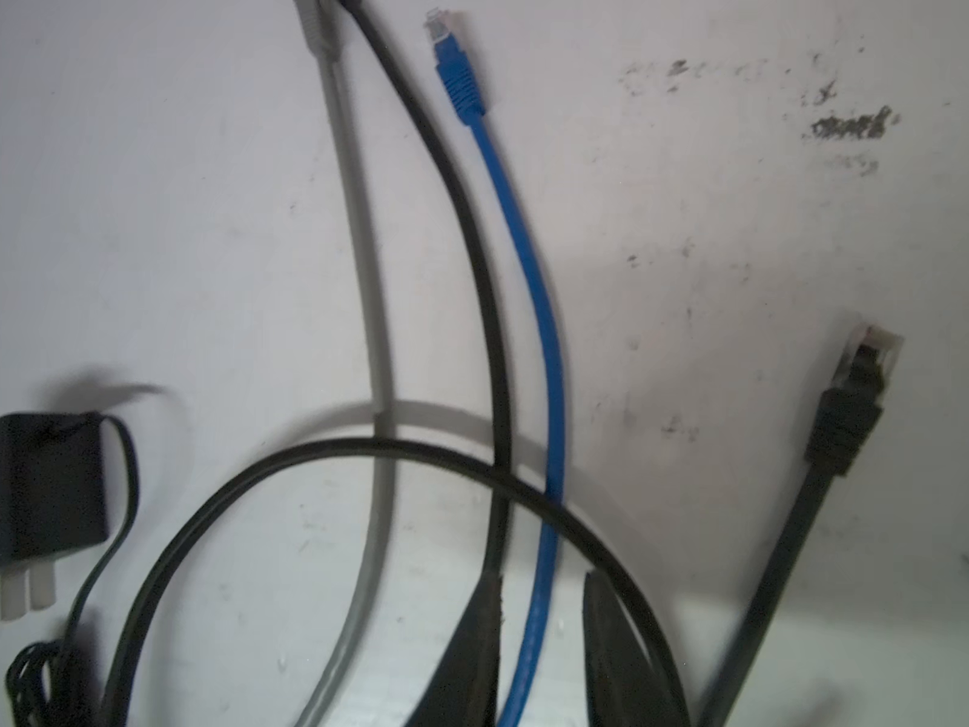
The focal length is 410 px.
**Question:** Across and up/down, how far is the loose black plug at (869, 362) from where the TCP is pointing? Reply in plain English.
**Answer:** 3.9 inches right and 1.2 inches up to line up with the loose black plug at (869, 362).

**Question:** Along the approach direction, how far is the loose black plug at (869, 362) past the fingertips? Tell me briefly.
**Answer:** Around 1.8 inches to go.

